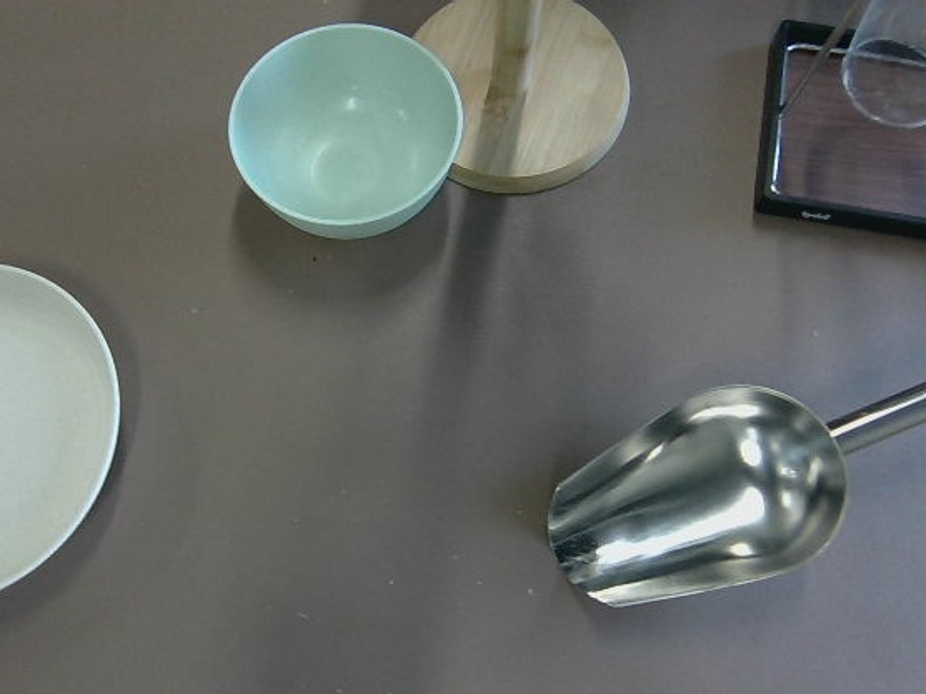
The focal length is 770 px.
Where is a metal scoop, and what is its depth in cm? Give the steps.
Position in the image: (723, 491)
Edge pixels: (722, 389), (761, 578)
Size in the image = √((761 - 722)² + (578 - 389)²) = 193 px
Real size ≈ 9.7 cm
Distance from the camera = focal length × real size / size in the image = 770 × 9.7 / 193 = 38.7 cm
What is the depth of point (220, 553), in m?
0.434
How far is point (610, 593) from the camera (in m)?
0.405
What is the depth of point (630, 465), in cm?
40.9
